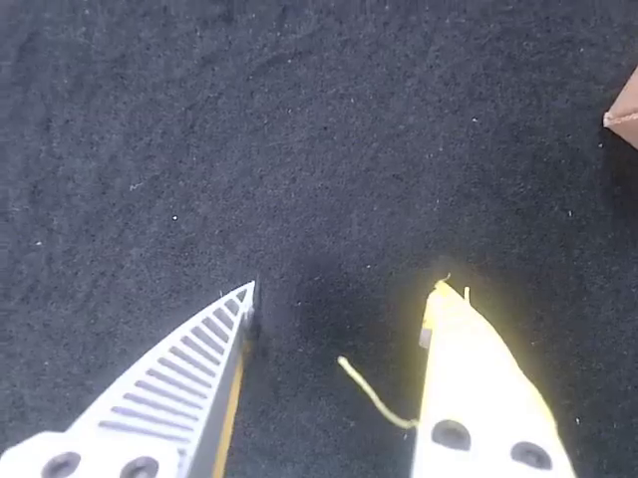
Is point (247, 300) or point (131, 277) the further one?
point (131, 277)

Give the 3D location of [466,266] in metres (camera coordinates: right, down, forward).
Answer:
(0.054, 0.011, 0.153)

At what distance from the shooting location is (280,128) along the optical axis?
0.492 feet

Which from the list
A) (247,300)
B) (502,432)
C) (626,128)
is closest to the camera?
(502,432)

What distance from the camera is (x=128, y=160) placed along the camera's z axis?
14.9 cm

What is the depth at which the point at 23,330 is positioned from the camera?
0.493ft

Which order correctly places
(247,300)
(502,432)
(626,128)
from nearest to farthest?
(502,432) < (247,300) < (626,128)

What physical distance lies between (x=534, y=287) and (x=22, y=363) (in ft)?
0.569

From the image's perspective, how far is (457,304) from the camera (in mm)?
119

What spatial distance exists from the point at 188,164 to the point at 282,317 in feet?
0.195

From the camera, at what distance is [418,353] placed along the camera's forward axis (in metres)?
0.153

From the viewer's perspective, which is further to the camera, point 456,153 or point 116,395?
point 456,153

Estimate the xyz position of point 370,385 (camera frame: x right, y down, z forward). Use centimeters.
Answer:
(2.1, 5.2, 15.4)

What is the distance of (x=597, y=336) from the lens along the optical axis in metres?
0.156

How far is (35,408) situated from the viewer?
15.1 centimetres

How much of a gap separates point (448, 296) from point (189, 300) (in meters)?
0.082

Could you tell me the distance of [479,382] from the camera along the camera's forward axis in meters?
0.089

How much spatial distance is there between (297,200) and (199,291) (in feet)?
0.146

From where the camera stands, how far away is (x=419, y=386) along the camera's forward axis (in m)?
0.154

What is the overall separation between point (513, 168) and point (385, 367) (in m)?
0.080

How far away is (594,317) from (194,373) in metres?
0.137

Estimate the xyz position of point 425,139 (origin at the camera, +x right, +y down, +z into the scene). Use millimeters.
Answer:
(39, -31, 152)

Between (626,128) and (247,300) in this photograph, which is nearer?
(247,300)
